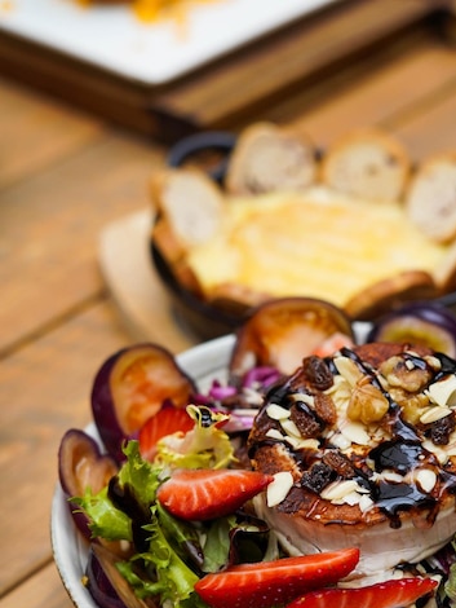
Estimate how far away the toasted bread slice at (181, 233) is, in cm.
74.7
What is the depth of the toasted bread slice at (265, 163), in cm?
78.2
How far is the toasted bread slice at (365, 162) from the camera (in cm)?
77.8
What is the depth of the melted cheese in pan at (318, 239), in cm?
74.0
